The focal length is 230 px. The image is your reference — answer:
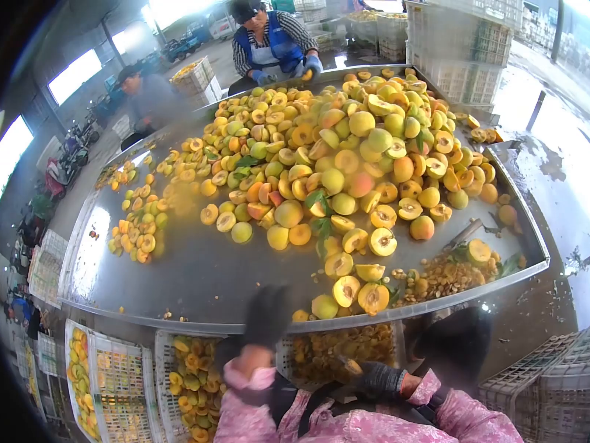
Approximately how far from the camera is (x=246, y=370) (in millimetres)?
284

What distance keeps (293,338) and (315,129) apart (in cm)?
66.1

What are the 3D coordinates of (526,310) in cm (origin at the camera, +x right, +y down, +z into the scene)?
(99.8, 39.8, 54.0)

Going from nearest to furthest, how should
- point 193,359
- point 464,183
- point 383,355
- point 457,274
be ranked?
1. point 457,274
2. point 464,183
3. point 383,355
4. point 193,359

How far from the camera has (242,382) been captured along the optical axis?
0.270 metres

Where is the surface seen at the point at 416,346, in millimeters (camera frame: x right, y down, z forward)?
(410, 441, 627)

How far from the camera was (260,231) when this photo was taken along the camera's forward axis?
61.1cm

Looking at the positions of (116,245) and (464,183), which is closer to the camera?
(464,183)

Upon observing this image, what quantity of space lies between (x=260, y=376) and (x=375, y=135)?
0.509 m

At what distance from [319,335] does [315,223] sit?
37.5 centimetres

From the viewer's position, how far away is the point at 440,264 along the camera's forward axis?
16.19 inches

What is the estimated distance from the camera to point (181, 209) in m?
0.733

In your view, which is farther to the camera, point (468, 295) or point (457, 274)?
point (457, 274)

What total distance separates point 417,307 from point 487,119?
2.962 ft

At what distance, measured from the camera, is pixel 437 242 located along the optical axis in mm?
464

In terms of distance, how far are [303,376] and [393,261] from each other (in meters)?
0.471

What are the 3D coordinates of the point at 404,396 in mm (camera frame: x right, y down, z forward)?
(187, 323, 288)

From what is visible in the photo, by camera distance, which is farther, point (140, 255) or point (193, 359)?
point (140, 255)

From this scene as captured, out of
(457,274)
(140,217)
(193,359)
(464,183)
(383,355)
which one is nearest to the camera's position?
(457,274)

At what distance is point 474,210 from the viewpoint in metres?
0.469

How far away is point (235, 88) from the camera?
120.4 centimetres

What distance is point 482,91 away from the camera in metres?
0.778

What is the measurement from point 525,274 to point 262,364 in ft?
1.867
